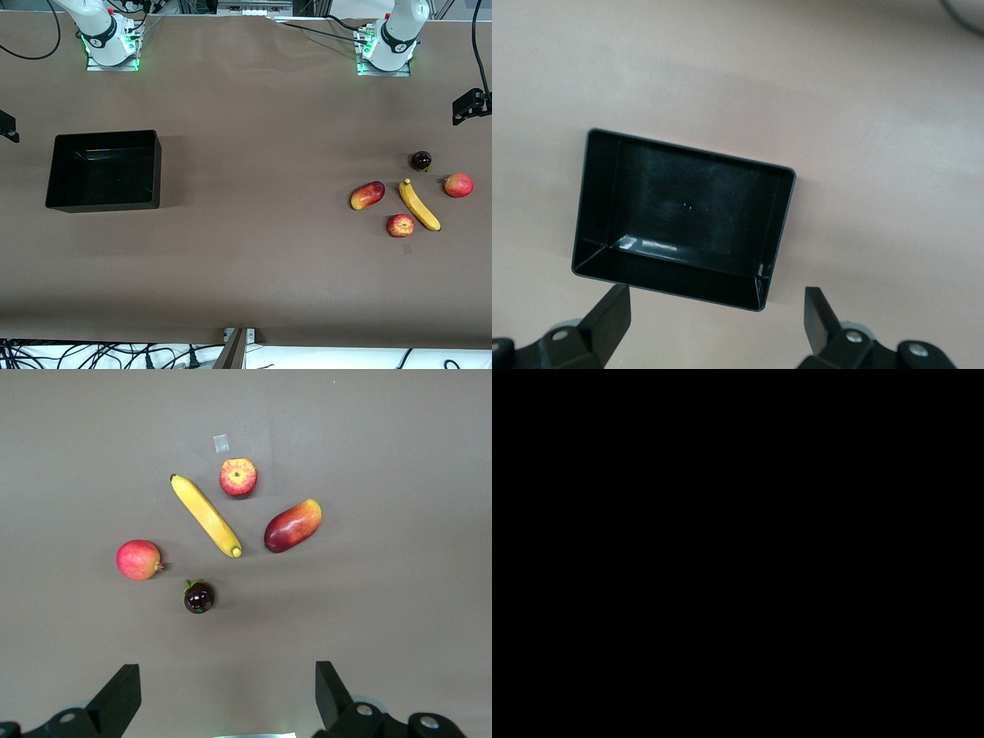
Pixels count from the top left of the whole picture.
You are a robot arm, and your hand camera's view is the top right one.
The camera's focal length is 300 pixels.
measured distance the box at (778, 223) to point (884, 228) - 21.4cm
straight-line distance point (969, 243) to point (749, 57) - 53.7cm
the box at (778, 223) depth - 50.9cm
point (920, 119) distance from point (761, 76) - 29.4cm
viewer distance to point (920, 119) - 52.6cm
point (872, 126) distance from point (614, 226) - 51.0cm
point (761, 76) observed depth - 51.8cm
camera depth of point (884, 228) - 55.8cm
